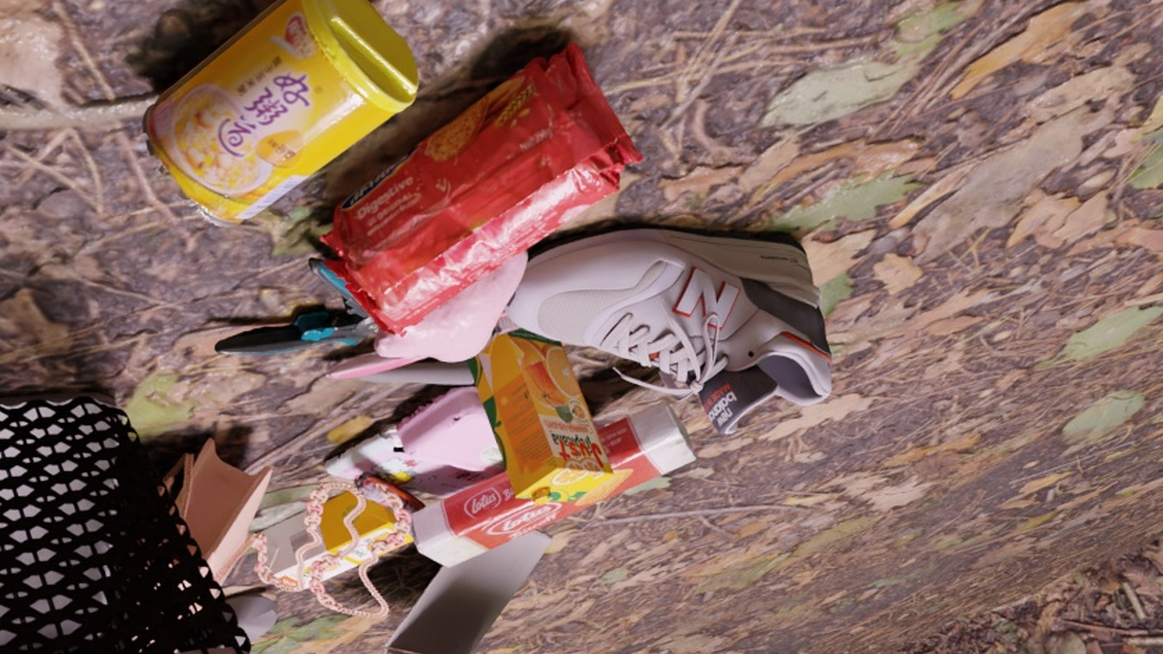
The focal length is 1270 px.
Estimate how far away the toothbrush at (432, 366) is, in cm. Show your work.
Opposite edges: (327, 376), (514, 328)
Real size across the line of sight ≈ 12.5 cm
Size in the image = √((514 - 327)² + (376 - 328)²) = 193 px
Distance from the camera = focal length · real size / size in the image = 1270 · 12.5 / 193 = 82.3 cm
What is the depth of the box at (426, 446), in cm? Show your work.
Opposite edges: (327, 473), (479, 397)
Real size across the line of sight ≈ 13.2 cm
Size in the image = √((479 - 327)² + (473 - 397)²) = 170 px
Distance from the camera = focal length · real size / size in the image = 1270 · 13.2 / 170 = 98.6 cm
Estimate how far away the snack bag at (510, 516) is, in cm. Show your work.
Opposite edges: (416, 547), (681, 429)
Real size across the line of sight ≈ 22.5 cm
Size in the image = √((681 - 416)² + (547 - 429)²) = 290 px
Distance from the camera = focal length · real size / size in the image = 1270 · 22.5 / 290 = 98.5 cm
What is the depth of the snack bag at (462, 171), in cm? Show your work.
Opposite edges: (336, 284), (608, 102)
Real size across the line of sight ≈ 16.6 cm
Size in the image = √((608 - 336)² + (284 - 102)²) = 327 px
Distance from the camera = focal length · real size / size in the image = 1270 · 16.6 / 327 = 64.5 cm
